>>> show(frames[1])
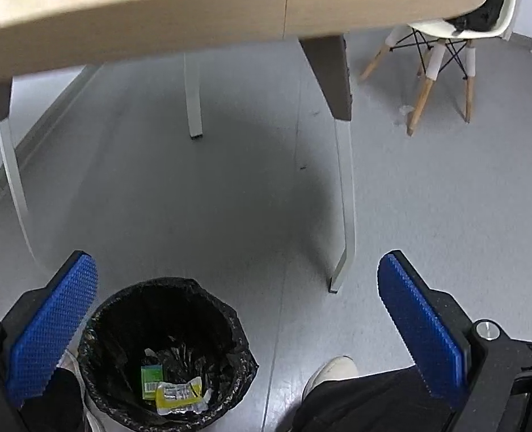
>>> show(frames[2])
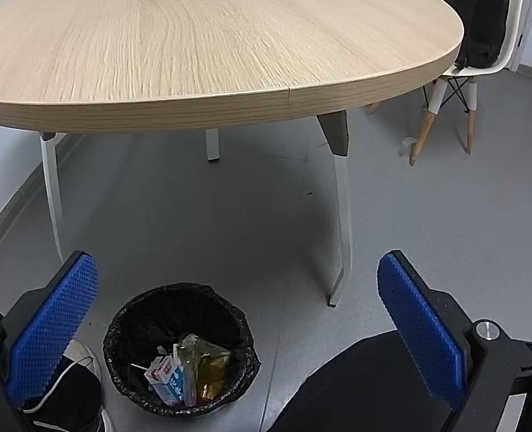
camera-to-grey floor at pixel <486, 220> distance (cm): 111.3
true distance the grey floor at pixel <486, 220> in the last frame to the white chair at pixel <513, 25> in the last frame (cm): 73.8
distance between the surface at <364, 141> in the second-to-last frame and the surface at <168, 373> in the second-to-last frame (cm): 93.7
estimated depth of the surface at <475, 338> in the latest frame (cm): 7.4
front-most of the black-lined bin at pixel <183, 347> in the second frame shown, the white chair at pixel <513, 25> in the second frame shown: black-lined bin
